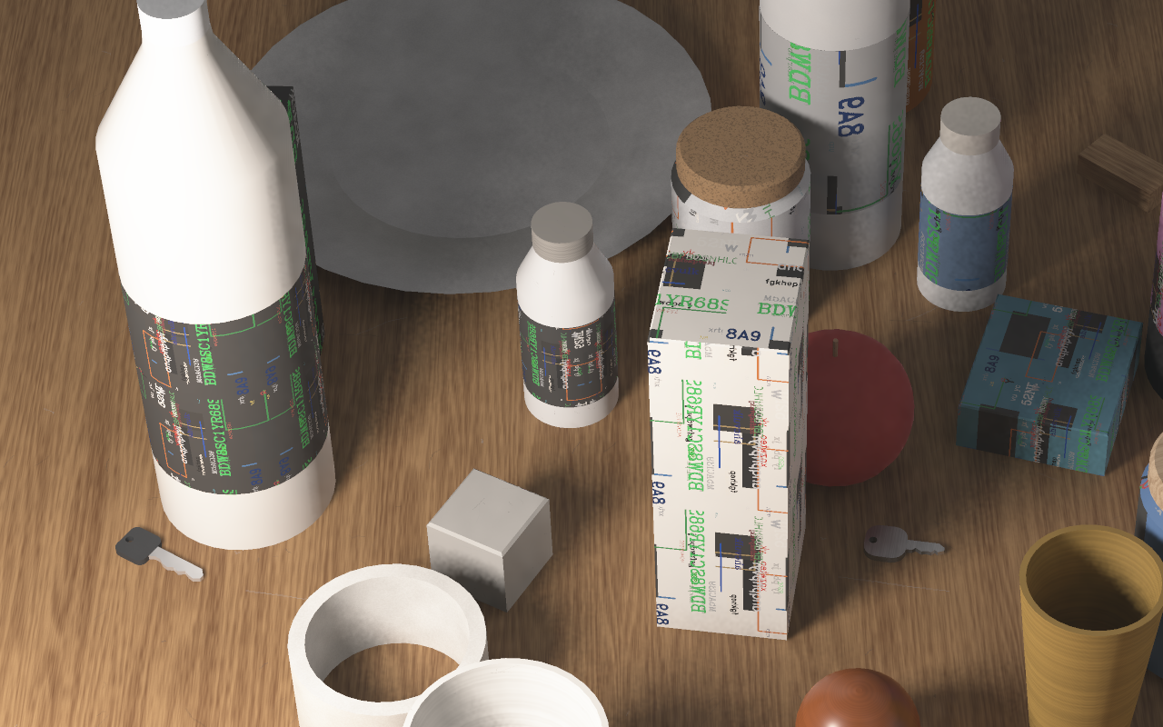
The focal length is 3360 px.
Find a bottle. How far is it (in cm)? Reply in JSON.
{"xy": [216, 285], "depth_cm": 152.7}
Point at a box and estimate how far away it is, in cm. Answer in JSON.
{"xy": [1049, 384], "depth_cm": 167.0}
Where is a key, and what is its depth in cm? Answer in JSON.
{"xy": [895, 544], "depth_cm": 163.4}
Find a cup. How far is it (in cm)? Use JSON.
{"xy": [1091, 598], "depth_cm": 153.3}
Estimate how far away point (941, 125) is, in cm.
168.9
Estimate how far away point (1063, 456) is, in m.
1.664
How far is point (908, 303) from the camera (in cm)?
175.8
